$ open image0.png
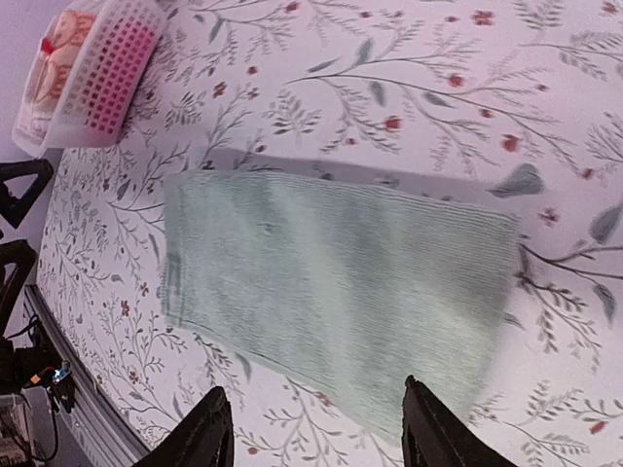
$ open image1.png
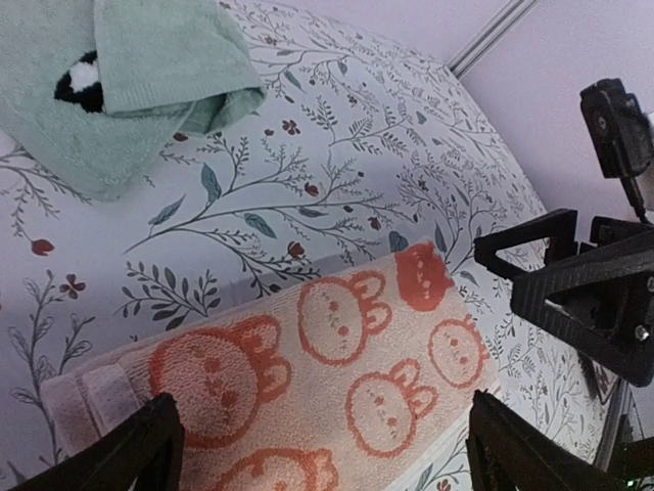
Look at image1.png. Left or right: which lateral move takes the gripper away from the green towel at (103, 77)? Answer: Right.
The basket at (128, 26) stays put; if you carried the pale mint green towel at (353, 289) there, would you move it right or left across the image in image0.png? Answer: Left.
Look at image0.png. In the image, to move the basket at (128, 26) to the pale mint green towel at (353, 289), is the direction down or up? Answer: Down.
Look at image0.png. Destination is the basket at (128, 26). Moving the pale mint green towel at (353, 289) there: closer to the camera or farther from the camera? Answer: Farther.
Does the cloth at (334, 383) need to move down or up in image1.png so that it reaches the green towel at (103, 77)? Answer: Up.
